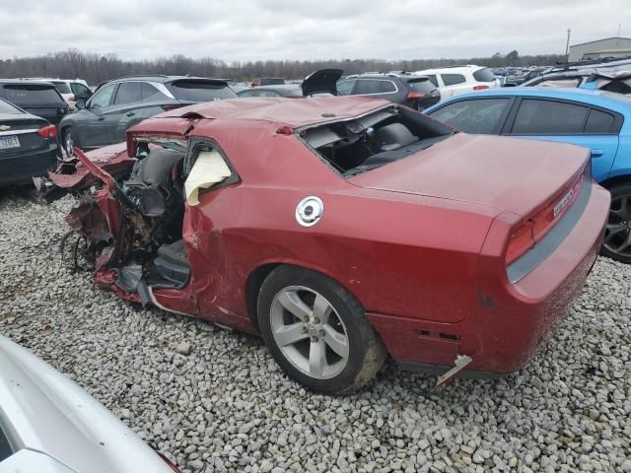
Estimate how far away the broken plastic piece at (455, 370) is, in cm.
206.9
